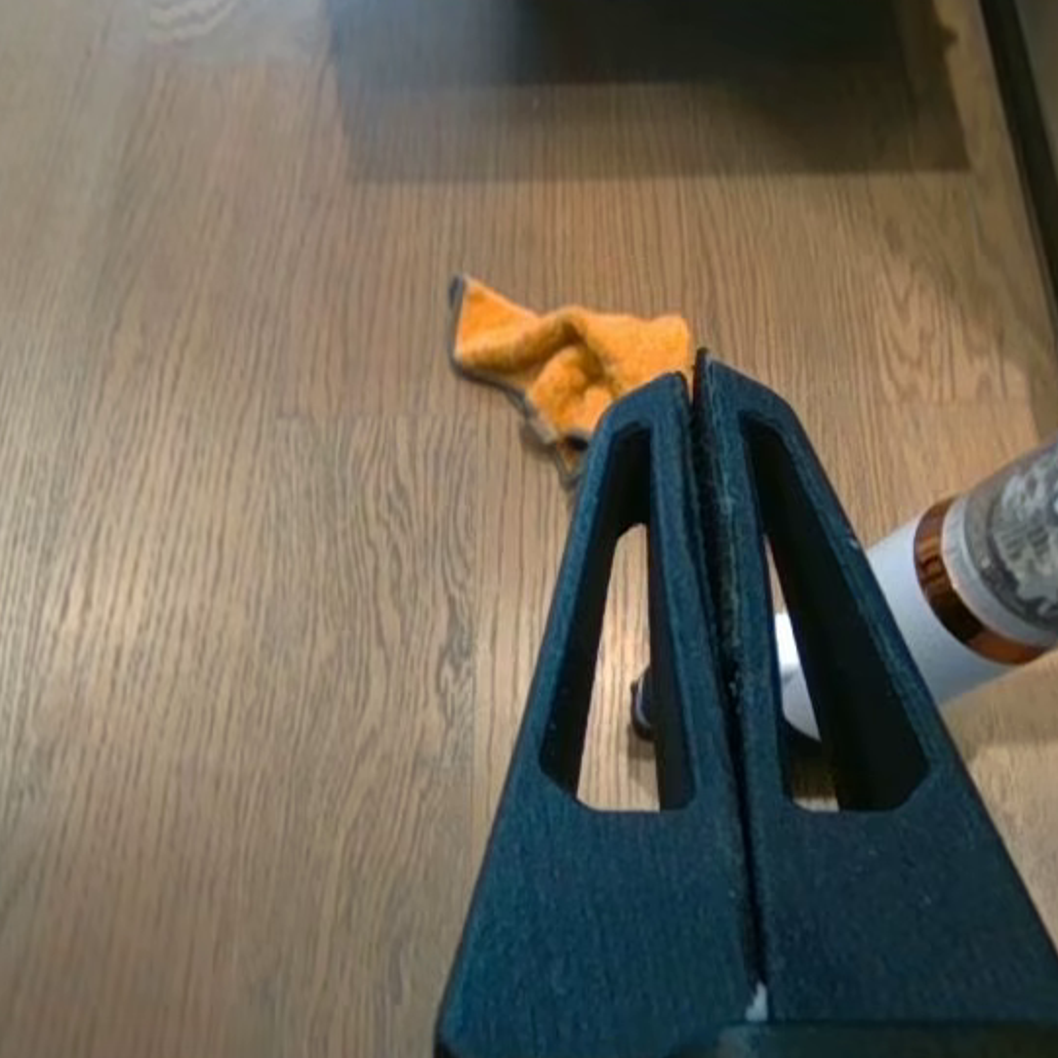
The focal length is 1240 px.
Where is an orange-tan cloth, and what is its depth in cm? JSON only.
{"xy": [565, 358], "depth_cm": 75.3}
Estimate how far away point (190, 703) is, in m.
0.696
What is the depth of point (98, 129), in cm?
88.8
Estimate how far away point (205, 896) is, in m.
0.649
